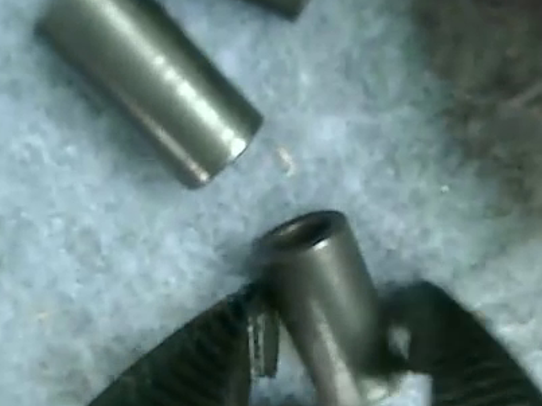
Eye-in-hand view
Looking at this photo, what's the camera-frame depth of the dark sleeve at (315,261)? 10.7 centimetres
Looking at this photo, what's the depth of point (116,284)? 11.9 centimetres
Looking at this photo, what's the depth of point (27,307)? 12.2 centimetres
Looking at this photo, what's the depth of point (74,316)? 12.2 centimetres
